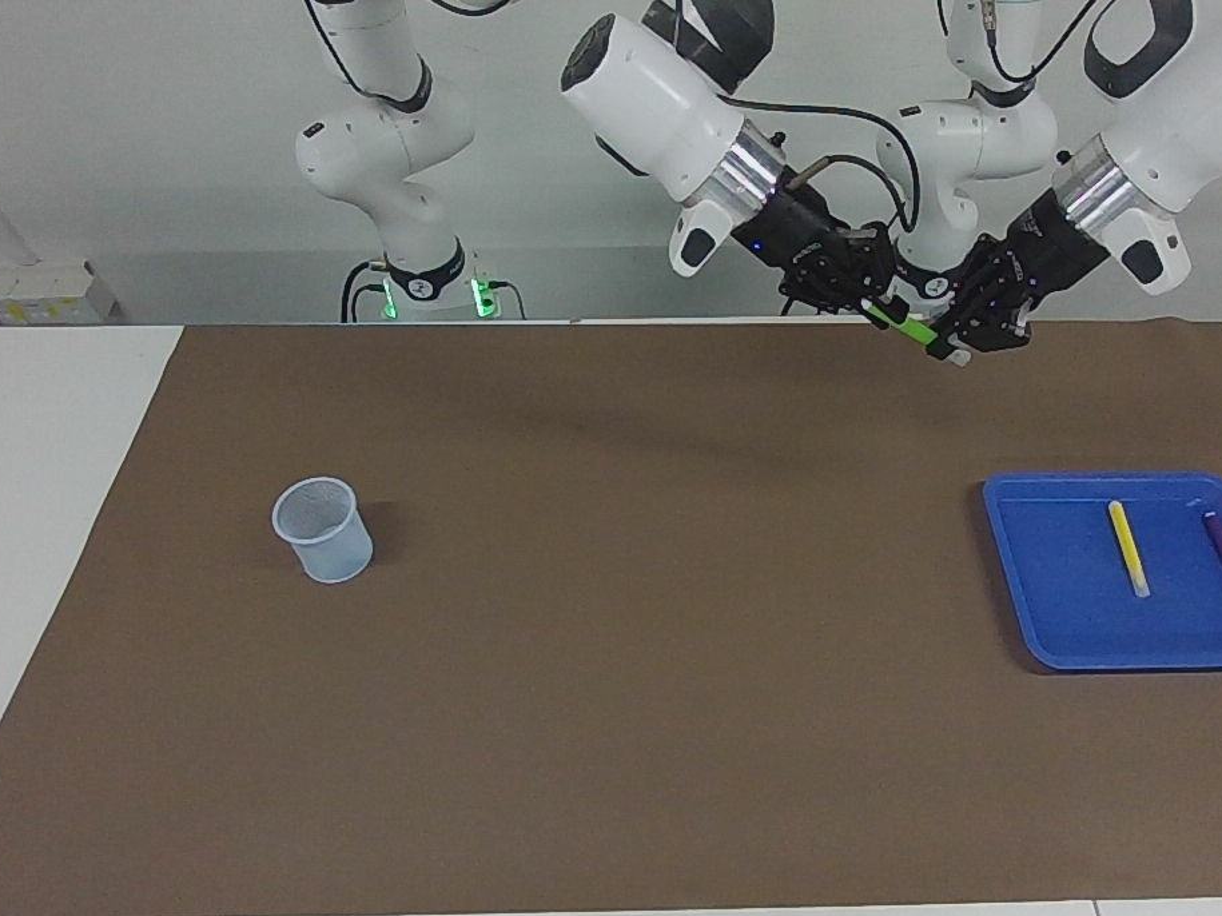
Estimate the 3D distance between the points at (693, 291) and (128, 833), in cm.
158.0
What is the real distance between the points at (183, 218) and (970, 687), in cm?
183.0
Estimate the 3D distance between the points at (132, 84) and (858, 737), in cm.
172.7
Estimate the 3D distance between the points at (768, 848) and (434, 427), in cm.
67.9
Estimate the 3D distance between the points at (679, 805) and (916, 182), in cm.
89.6
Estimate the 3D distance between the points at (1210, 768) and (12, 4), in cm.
213.0
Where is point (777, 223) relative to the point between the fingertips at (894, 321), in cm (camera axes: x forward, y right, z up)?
-9.7, -12.0, 6.1
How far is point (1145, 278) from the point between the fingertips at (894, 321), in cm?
21.3
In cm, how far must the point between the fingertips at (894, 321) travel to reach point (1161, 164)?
24.6
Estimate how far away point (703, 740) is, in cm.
87.7
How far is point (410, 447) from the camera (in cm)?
109.7
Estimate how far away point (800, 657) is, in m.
0.932
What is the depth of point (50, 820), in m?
0.817
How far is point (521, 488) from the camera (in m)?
1.062
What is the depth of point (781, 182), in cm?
66.5
